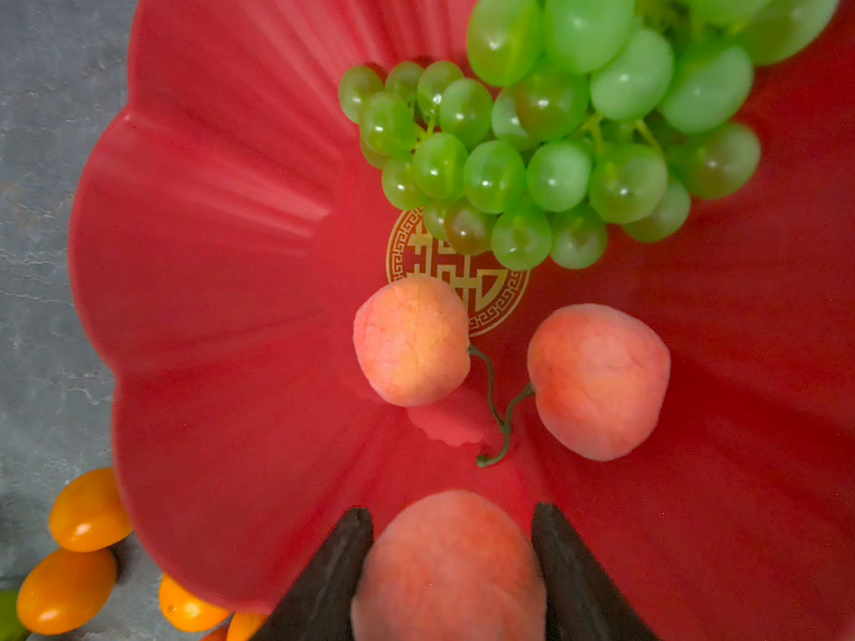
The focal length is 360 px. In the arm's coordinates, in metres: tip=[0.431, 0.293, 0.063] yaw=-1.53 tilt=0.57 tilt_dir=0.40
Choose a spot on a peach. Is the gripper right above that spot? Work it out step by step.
Peach: at (449, 583)
Going straight down, the gripper lands at: (452, 524)
Error right in the picture ≈ 0.004 m
Error up in the picture ≈ -0.001 m
Picture right, in the arm's axes = (cos(yaw), sin(yaw)) = (cos(-1.53), sin(-1.53)) = (0.041, -0.999)
Picture up, in the arm's axes = (-sin(yaw), cos(yaw)) = (0.999, 0.041)
Move = error right × picture right + error up × picture up = 0.004 × (0.041, -0.999) + (-0.001) × (0.999, 0.041) = (-0.001, -0.004) m
Target = tip + move = (0.431, 0.293) + (-0.001, -0.004) = (0.430, 0.289) m
Distance to move = √((-0.001)² + (-0.004)²) = 0.004 m
Lined up (within 0.02 m)? 0.004 < 0.02, so yes
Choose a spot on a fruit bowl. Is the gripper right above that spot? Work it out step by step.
Fruit bowl: at (227, 278)
Going straight down, the gripper lands at: (452, 524)
Error right in the picture ≈ -0.100 m
Error up in the picture ≈ 0.069 m
Picture right, in the arm's axes = (cos(yaw), sin(yaw)) = (cos(-1.53), sin(-1.53)) = (0.041, -0.999)
Picture up, in the arm's axes = (-sin(yaw), cos(yaw)) = (0.999, 0.041)
Move = error right × picture right + error up × picture up = -0.100 × (0.041, -0.999) + 0.069 × (0.999, 0.041) = (0.065, 0.103) m
Target = tip + move = (0.431, 0.293) + (0.065, 0.103) = (0.496, 0.396) m
Distance to move = √(0.065² + 0.103²) = 0.122 m
Lined up (within 0.02 m)? 0.122 ≥ 0.02, so no
